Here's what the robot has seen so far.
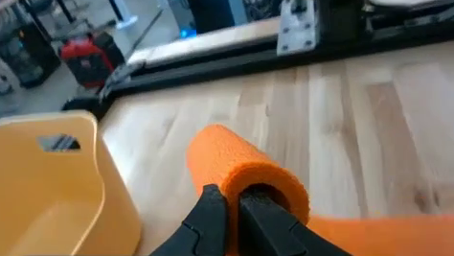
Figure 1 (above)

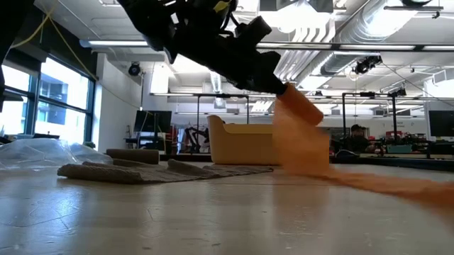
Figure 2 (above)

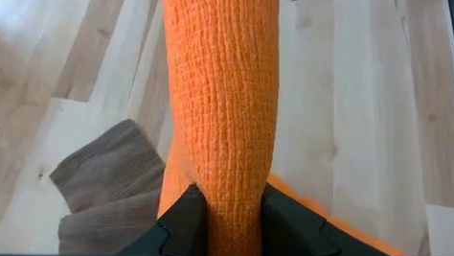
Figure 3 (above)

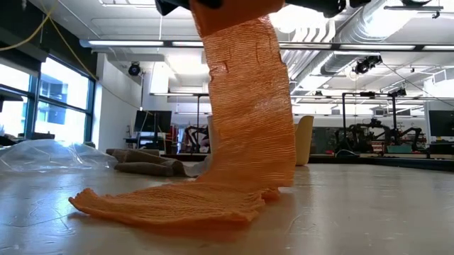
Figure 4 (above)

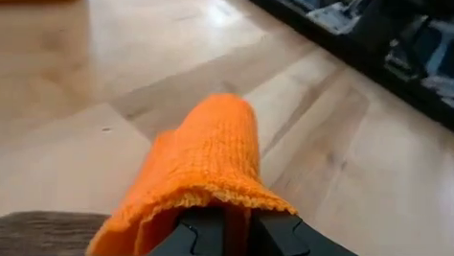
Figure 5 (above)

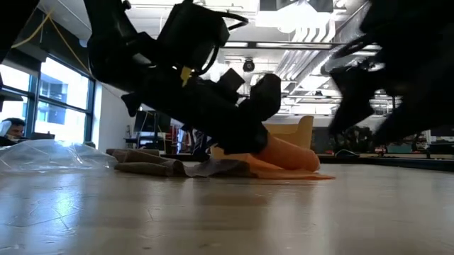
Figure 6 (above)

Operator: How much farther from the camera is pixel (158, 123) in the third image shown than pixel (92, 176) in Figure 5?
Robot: 19.3 cm
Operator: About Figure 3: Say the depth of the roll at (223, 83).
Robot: 9.4 cm
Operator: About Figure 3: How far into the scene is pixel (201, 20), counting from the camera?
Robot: 9.7 cm
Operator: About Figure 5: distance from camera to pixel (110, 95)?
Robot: 18.4 cm
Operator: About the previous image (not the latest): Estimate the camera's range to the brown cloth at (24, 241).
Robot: 10.5 cm
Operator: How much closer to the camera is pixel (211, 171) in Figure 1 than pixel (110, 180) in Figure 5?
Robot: 3.5 cm
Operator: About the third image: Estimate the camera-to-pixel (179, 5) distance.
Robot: 10.1 cm
